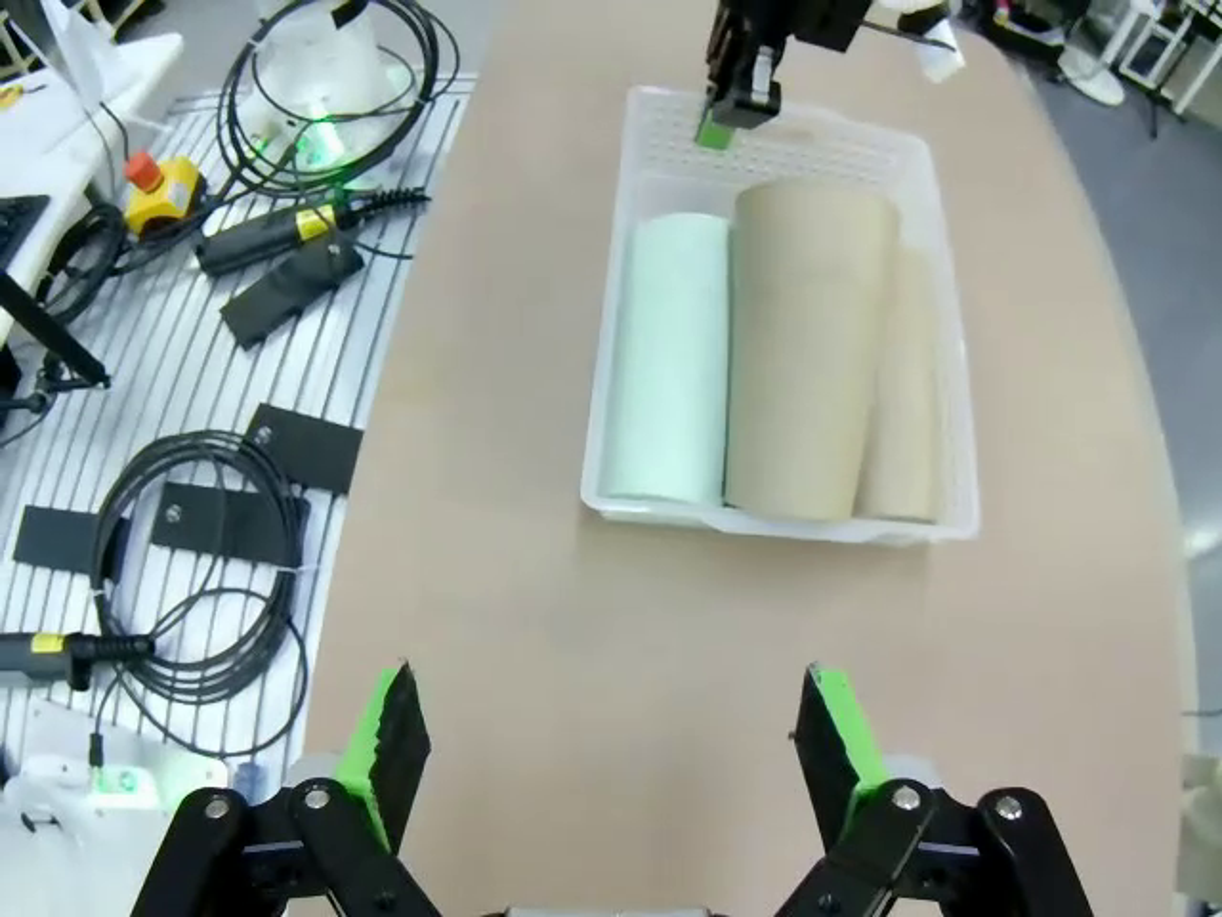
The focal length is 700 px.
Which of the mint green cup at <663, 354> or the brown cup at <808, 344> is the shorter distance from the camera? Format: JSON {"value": "brown cup"}
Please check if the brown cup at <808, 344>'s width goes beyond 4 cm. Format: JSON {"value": true}
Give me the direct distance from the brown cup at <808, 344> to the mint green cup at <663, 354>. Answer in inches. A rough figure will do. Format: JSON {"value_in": 3}
